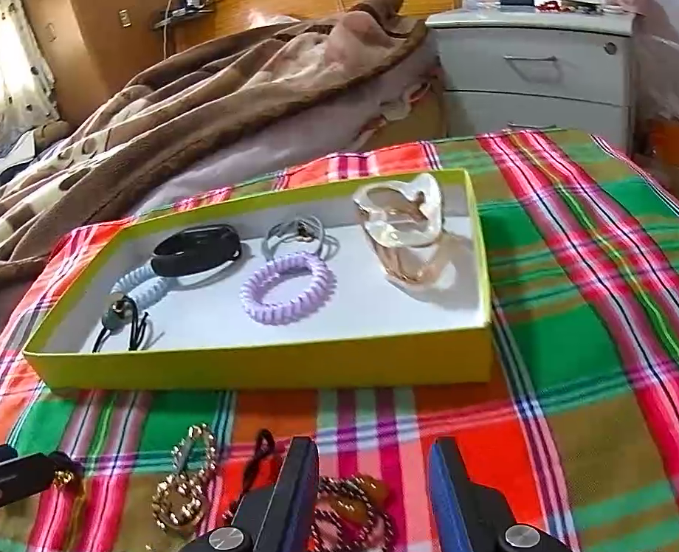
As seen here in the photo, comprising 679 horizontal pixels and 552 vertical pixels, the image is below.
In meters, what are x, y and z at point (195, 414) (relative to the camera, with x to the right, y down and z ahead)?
(-0.072, 0.066, 0.209)

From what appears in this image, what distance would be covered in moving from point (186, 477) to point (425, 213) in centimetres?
17.8

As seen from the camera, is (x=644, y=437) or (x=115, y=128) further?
(x=115, y=128)

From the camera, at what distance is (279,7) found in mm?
1449

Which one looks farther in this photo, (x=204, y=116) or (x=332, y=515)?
(x=204, y=116)

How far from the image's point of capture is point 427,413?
17.9cm

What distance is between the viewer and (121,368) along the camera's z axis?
0.216 metres

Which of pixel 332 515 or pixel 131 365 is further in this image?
pixel 131 365

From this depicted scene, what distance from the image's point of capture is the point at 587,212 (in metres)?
0.266

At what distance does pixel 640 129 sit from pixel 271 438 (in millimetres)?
1065

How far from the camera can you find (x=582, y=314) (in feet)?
0.651

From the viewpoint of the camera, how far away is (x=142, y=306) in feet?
0.961

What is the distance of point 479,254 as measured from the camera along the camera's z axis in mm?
211

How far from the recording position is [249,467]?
0.559 ft

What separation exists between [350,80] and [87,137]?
79.6 cm

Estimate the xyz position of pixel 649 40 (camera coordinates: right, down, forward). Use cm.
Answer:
(69.0, -58.1, 76.7)

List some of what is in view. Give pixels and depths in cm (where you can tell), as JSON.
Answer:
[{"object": "dark beaded bracelet", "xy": [350, 524]}, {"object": "gold chain", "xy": [184, 492]}, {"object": "purple coil tie", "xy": [288, 288]}, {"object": "shallow yellow-green box", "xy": [263, 366], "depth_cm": 19.6}]

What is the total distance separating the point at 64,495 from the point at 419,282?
8.59 inches
